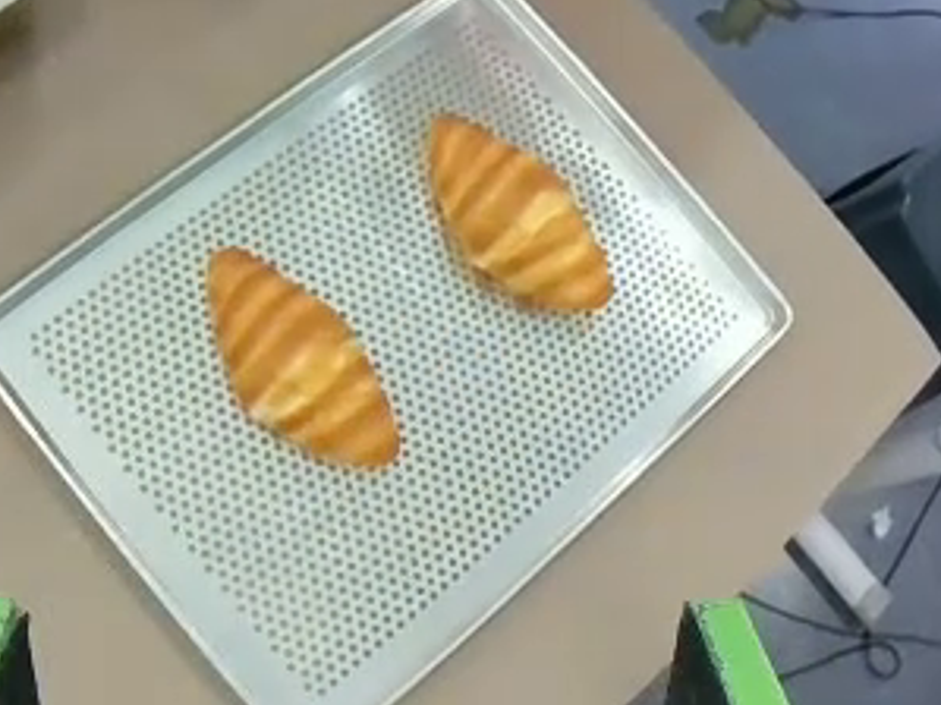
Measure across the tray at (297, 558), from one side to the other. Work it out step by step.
Real size ≈ 31.0 cm
Edges: (211, 149), (559, 552)
Size in pixels = sqrt((559 - 211)^2 + (552 - 149)^2) = 532 px
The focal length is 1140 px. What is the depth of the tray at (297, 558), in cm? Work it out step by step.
Depth = focal length * real size / size in pixels = 1140 * 31.0 / 532 = 66.4 cm
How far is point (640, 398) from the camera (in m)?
0.667
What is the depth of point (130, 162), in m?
0.661
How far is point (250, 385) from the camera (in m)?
0.600
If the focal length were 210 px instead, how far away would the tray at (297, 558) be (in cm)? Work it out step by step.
Depth = focal length * real size / size in pixels = 210 * 31.0 / 532 = 12.2 cm
